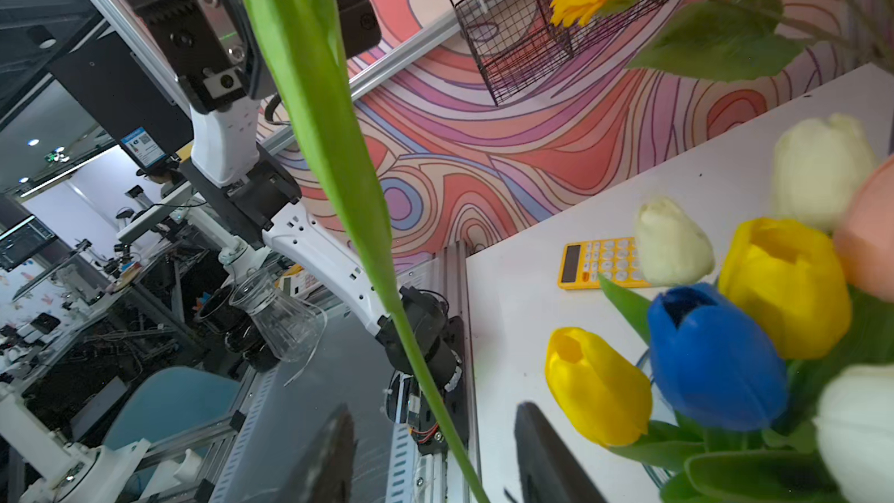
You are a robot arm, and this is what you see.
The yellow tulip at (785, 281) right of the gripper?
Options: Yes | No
Yes
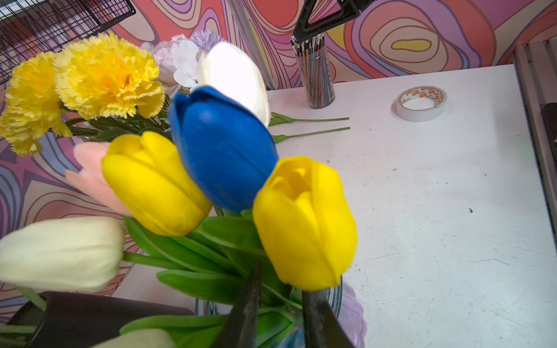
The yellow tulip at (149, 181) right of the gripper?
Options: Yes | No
No
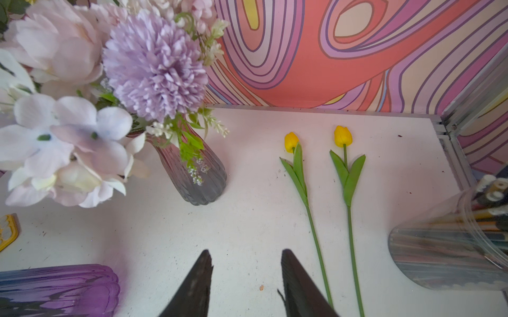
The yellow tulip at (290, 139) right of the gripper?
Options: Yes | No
Yes
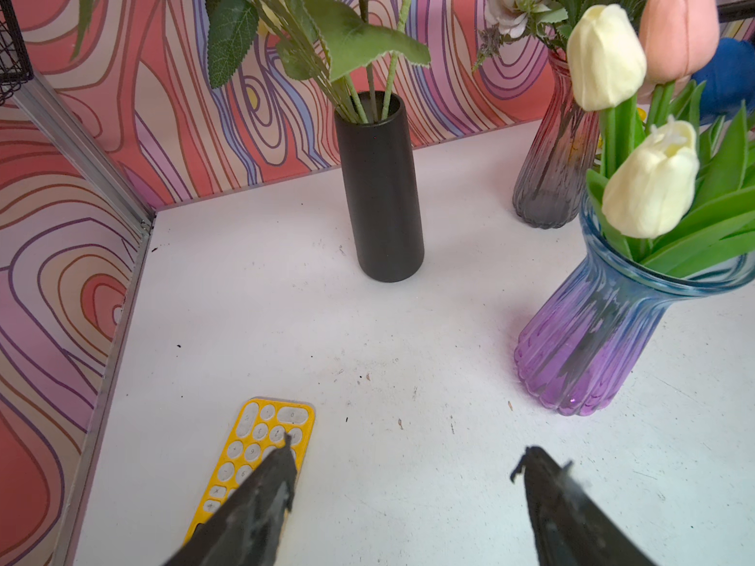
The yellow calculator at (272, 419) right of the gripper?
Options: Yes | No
No
